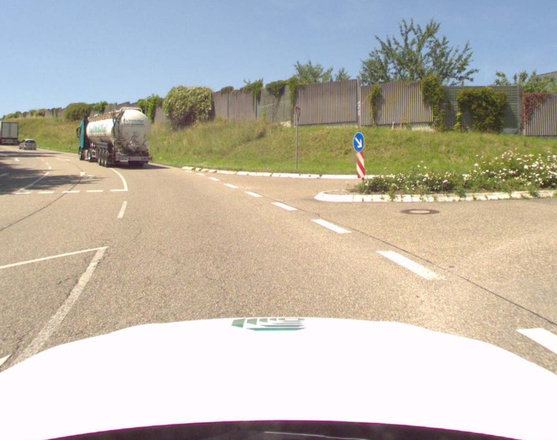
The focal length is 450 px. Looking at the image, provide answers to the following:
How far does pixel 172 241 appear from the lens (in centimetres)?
746

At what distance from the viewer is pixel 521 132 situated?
89.3 ft

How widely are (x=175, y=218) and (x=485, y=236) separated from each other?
5.99 m

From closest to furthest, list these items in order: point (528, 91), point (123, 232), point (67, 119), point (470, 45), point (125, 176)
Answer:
point (123, 232), point (125, 176), point (528, 91), point (470, 45), point (67, 119)

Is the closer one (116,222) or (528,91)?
(116,222)

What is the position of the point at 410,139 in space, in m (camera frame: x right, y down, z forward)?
(7.68, -4.68, 26.22)

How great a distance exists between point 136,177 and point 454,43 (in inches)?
952

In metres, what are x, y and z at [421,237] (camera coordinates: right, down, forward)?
(2.27, 0.25, 7.43)

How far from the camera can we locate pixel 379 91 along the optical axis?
28.9m

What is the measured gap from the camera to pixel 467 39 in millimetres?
30350

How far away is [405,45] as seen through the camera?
31054 mm

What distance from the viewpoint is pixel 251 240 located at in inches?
296

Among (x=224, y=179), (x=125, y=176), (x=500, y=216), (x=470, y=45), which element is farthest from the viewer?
(x=470, y=45)

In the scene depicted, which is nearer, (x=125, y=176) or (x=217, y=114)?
(x=125, y=176)

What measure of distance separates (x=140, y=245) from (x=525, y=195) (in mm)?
9977

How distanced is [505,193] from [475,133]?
52.7ft

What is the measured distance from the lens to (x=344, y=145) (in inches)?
1057

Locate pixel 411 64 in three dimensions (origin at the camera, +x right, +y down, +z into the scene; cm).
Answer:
(983, -1134, 3223)

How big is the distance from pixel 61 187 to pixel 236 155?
52.0 feet

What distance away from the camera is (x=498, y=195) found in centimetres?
1209

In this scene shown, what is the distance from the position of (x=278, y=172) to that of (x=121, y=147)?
38.8ft

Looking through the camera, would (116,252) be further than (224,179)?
No

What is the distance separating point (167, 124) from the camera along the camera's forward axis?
159ft
